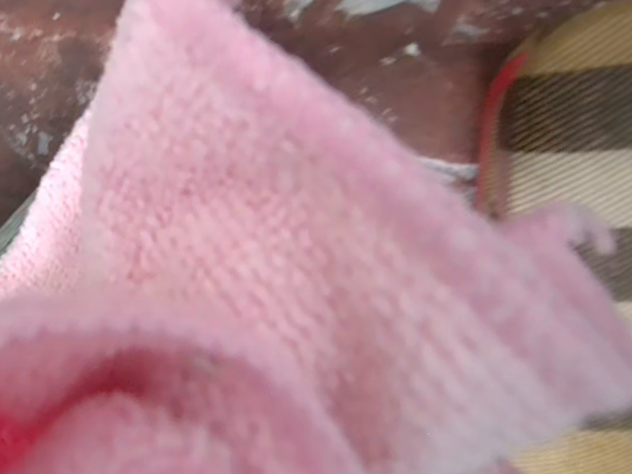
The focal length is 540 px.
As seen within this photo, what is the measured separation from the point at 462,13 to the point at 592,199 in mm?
56

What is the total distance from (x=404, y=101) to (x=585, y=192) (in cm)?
5.0

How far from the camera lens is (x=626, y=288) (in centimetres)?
15.0

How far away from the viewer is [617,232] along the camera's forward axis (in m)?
0.15

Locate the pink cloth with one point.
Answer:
(231, 329)

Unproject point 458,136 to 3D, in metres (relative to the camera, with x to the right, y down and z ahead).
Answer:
(0.039, -0.028, 0.174)

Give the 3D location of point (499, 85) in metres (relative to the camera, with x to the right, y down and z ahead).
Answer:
(0.044, -0.036, 0.153)

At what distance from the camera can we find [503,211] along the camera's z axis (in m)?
0.15

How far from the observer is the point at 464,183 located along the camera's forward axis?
179mm

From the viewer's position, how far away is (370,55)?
0.536 ft

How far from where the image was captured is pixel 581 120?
0.453 ft

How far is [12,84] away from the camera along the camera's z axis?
15.7 cm

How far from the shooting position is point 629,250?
0.15 metres
